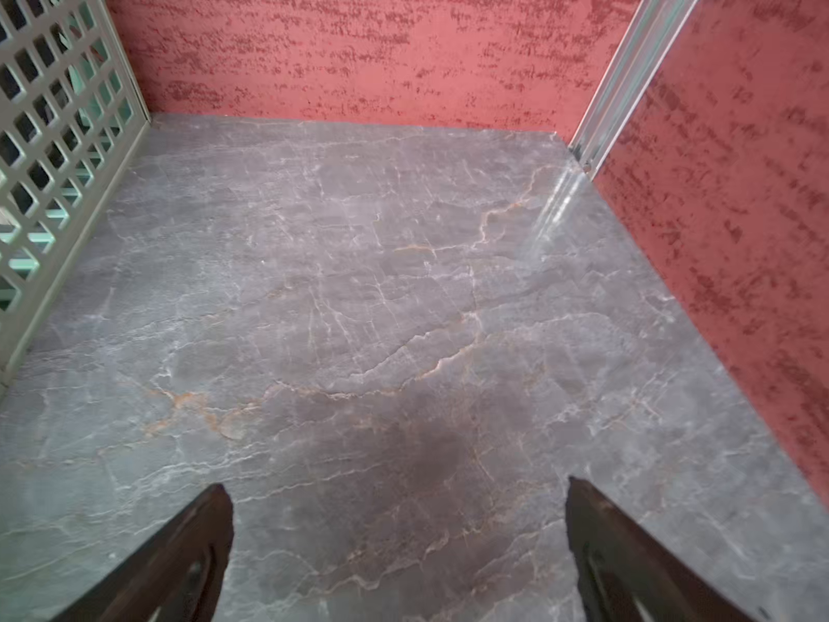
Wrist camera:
The mint-green file organizer at [8, 187] lies to the gripper's left.
The up/down move of the end effector in its own frame that lines it up with the mint-green file organizer at [8, 187] is 57mm up.
From the viewpoint of this photo, the mint-green file organizer at [8, 187] is 188mm away.
